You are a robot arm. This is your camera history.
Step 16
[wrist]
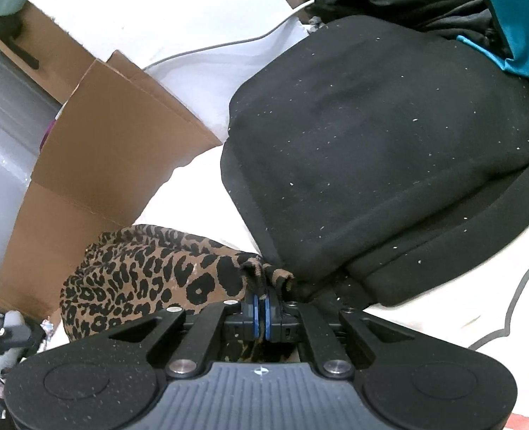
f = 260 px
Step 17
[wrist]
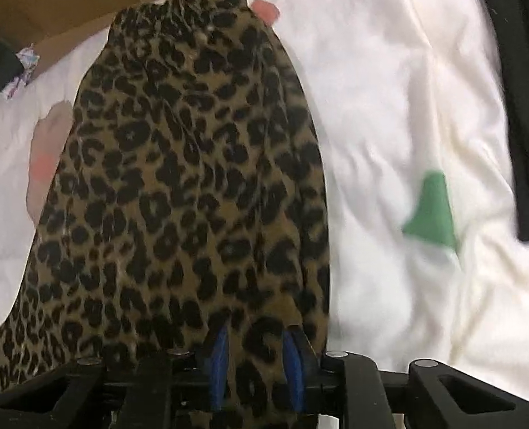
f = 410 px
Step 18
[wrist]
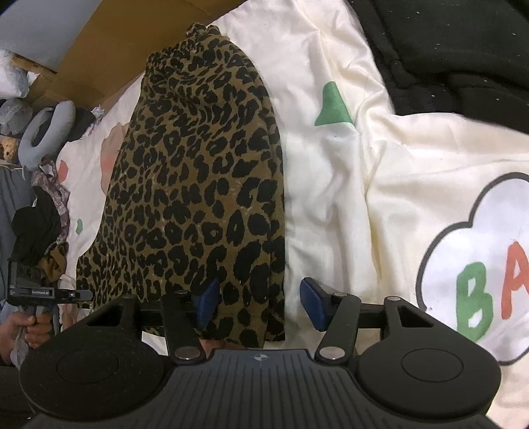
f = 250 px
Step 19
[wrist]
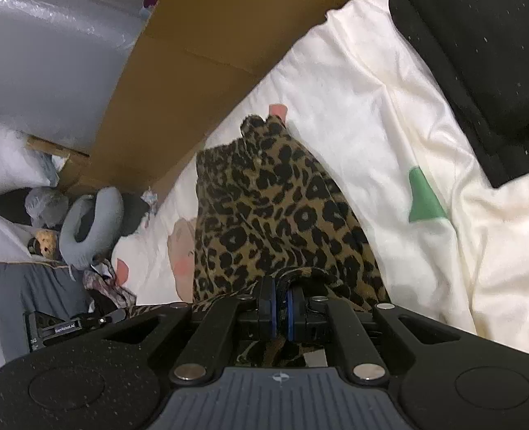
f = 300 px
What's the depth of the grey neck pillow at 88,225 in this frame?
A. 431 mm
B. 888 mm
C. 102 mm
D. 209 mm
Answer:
B
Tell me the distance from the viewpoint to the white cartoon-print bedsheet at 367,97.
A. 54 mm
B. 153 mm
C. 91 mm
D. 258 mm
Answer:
D
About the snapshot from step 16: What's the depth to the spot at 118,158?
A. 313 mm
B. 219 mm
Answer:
A
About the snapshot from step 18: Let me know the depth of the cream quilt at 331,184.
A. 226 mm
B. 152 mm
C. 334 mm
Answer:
B
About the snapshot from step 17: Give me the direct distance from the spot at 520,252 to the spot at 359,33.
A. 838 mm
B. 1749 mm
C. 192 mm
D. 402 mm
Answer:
C
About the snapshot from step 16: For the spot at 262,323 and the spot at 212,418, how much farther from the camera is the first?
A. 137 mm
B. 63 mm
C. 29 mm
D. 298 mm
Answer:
B
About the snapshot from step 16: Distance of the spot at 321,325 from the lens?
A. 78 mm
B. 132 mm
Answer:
A
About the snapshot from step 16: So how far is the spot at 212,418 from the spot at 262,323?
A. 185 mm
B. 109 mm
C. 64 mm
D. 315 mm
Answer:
C
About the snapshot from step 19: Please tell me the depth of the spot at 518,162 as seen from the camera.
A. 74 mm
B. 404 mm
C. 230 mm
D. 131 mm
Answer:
D
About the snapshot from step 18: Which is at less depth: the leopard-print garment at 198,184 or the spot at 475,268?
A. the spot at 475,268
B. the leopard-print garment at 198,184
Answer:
A
